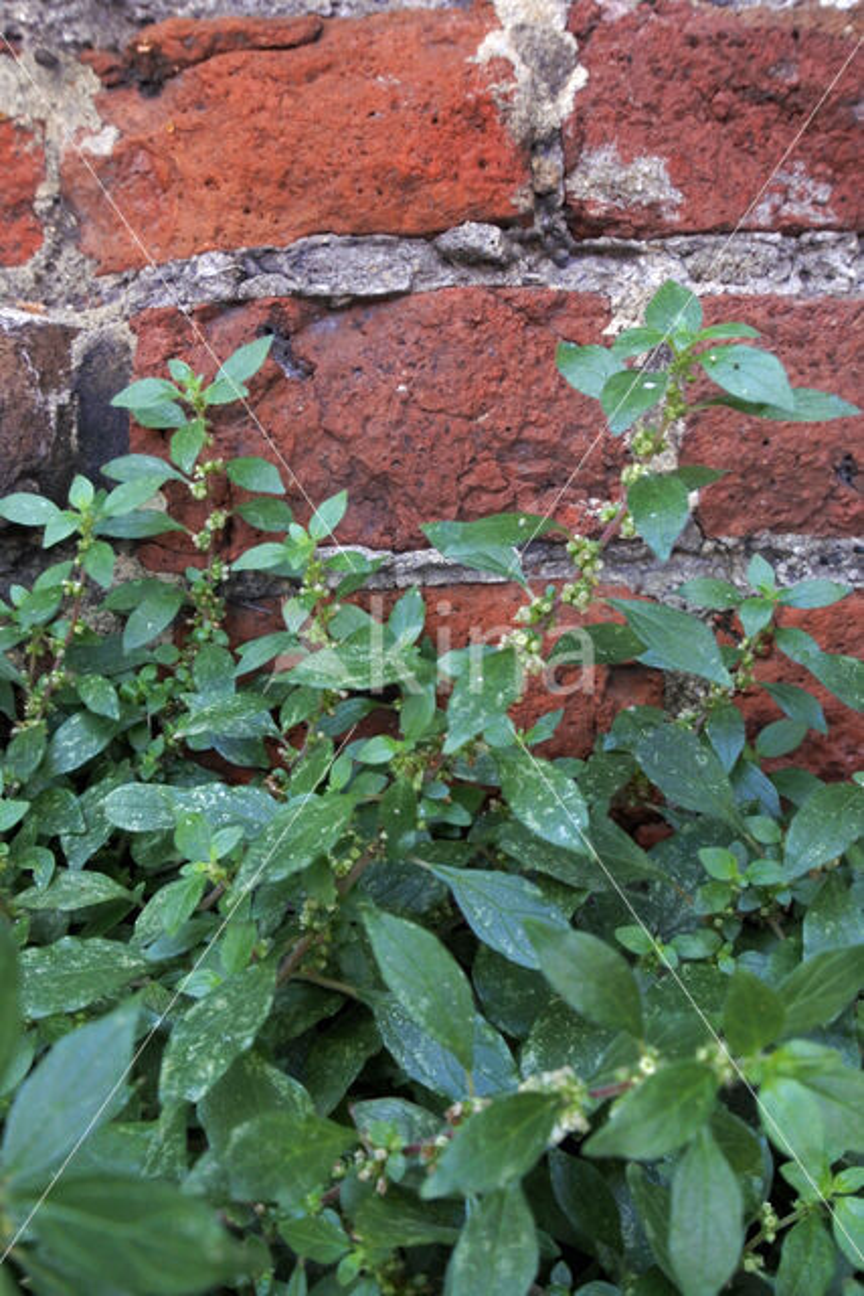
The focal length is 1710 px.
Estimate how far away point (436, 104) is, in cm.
71.0
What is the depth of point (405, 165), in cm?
71.5
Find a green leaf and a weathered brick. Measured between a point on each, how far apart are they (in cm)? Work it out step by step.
Green leaf: pixel (423, 981), depth ≈ 53.0 cm
Weathered brick: pixel (409, 401), depth ≈ 72.7 cm
Difference across the image ≈ 20.8 cm
Depth difference = 72.7 - 53.0 = 19.7 cm
Straight-line distance = sqrt(difference across the image^2 + depth difference^2) = sqrt(20.8^2 + 19.7^2) = 28.6 cm
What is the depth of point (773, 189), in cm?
71.9
